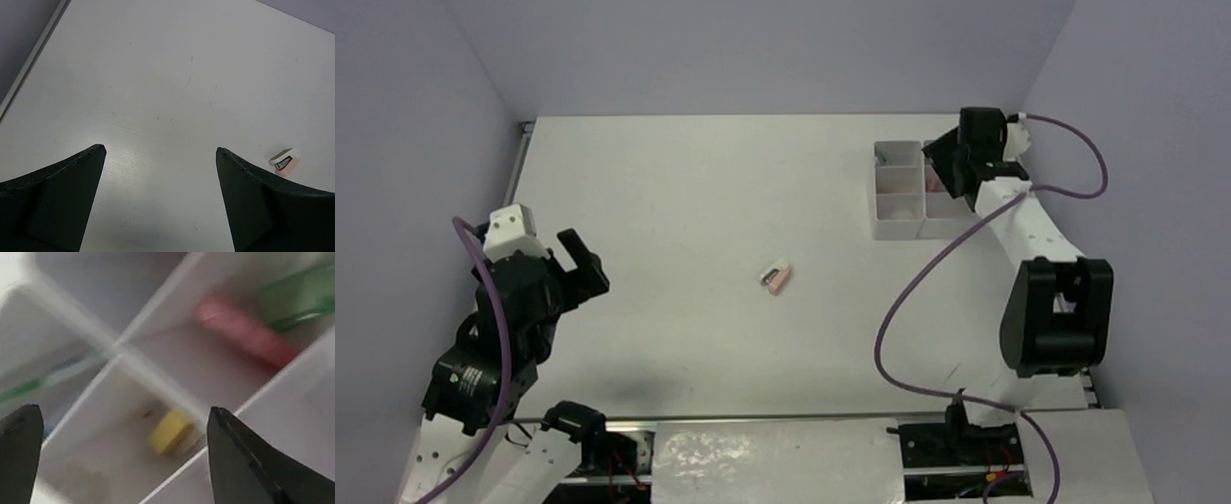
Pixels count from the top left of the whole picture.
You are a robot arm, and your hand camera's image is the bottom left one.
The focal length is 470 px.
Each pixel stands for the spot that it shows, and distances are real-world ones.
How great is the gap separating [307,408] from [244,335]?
0.07 m

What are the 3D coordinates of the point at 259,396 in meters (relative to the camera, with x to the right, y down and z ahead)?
(0.036, 0.007, 0.190)

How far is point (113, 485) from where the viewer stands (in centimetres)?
27.3

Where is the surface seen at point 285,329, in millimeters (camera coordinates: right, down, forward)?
(62, -26, 253)

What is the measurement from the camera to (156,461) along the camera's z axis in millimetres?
303

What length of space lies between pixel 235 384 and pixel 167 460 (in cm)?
10.2

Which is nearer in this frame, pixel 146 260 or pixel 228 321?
pixel 228 321

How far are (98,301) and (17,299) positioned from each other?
0.03 m

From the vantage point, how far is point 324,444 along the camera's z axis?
10.04 inches

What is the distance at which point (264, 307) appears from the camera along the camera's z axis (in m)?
0.26

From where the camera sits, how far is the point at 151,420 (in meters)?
0.32

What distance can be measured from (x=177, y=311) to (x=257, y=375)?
5.8cm

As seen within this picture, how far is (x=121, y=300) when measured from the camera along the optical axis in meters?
0.21

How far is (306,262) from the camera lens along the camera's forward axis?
0.841 feet

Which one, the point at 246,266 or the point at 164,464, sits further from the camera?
the point at 164,464

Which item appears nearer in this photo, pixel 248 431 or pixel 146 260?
pixel 248 431

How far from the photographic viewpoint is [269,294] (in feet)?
0.84

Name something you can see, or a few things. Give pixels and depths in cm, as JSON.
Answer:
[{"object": "green stick", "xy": [329, 283], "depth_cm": 23.1}, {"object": "thin teal pen", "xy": [28, 388], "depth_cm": 25.2}, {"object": "pink stick", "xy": [245, 332], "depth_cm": 21.8}]
